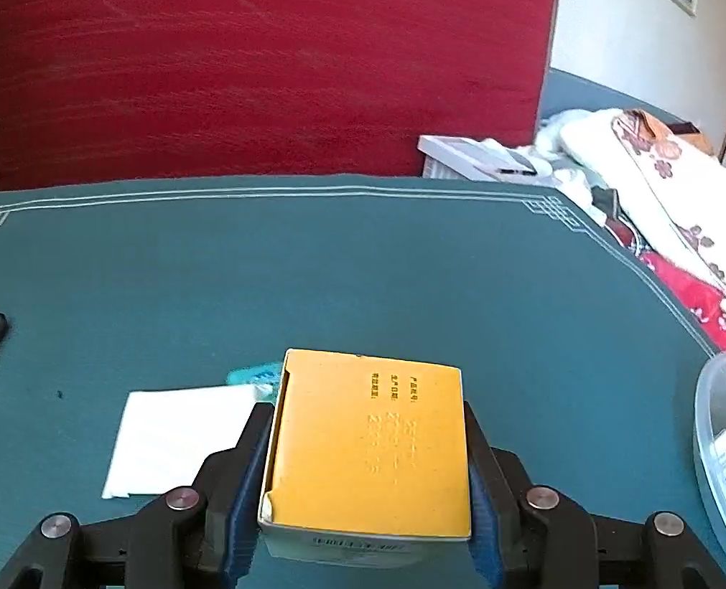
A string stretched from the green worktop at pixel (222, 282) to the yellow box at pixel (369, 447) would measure 23.4 cm.
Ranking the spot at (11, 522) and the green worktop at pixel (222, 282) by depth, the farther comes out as the green worktop at pixel (222, 282).
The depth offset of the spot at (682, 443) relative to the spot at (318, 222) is -15.0 cm.
